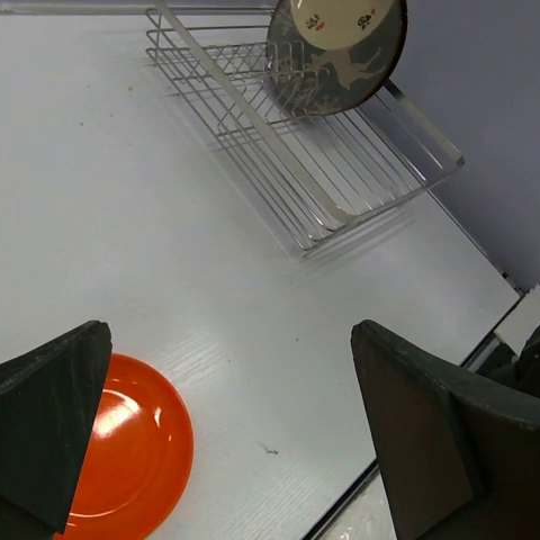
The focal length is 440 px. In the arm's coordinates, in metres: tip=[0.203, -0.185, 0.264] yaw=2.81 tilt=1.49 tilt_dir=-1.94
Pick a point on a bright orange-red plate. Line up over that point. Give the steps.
Bright orange-red plate: at (138, 456)
Spot straight below the gripper: (116, 466)
Offset right in the image ≈ 0.017 m
Offset up in the image ≈ 0.010 m
Image right, in the arm's axes = (cos(yaw), sin(yaw)) = (cos(2.81), sin(2.81)) = (-0.946, 0.326)
Image up, in the arm's axes = (-sin(yaw), cos(yaw)) = (-0.326, -0.946)
Move = offset right · image right + offset up · image up = 0.017 · (-0.946, 0.326) + 0.010 · (-0.326, -0.946) = (-0.019, -0.004) m
Target = tip + move = (0.203, -0.185) + (-0.019, -0.004) = (0.184, -0.189) m
Distance to move = √((-0.019)² + (-0.004)²) = 0.019 m
Lined up before moving (within 0.02 m)? 0.019 < 0.02, so yes
